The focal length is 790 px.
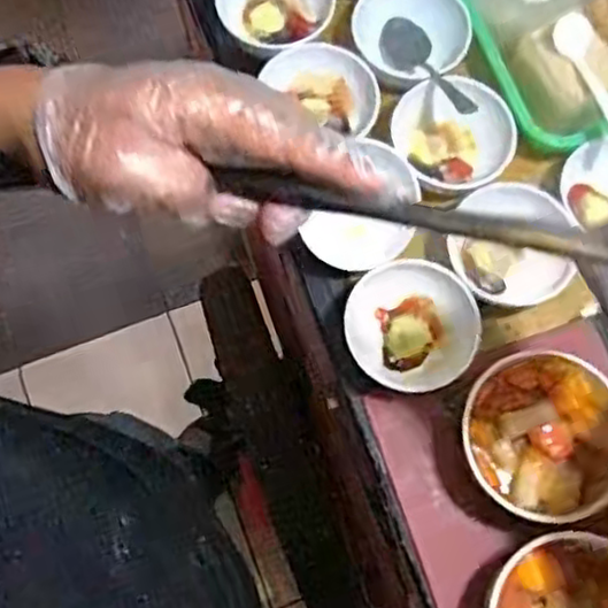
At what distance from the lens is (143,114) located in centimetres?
32.3

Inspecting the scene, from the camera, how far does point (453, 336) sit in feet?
1.89

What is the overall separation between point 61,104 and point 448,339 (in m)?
0.34

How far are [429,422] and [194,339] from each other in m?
0.80

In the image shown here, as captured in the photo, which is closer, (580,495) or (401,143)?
(580,495)

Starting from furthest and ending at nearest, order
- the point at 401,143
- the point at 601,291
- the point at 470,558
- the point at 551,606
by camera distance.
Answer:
1. the point at 401,143
2. the point at 470,558
3. the point at 551,606
4. the point at 601,291

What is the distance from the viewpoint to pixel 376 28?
63.0cm

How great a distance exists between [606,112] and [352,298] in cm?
23.6

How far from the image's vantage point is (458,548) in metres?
0.55

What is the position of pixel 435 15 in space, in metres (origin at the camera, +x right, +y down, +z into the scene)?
(0.108, -0.237, 0.636)

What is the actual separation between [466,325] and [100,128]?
1.093 ft

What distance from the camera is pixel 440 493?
56.2cm

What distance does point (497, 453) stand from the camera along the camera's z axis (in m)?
0.51

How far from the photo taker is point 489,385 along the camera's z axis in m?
0.52

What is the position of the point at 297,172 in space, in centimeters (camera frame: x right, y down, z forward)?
(-0.3, -5.7, 33.9)

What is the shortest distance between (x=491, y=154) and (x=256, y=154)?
1.103ft

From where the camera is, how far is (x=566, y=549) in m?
0.49

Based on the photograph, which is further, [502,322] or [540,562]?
[502,322]

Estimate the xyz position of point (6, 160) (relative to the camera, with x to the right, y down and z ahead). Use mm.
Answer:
(-137, -67, 369)

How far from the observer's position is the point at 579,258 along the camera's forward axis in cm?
32.3

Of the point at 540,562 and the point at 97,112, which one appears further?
the point at 540,562

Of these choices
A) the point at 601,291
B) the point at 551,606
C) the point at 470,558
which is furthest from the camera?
the point at 470,558

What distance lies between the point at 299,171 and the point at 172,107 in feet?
0.19
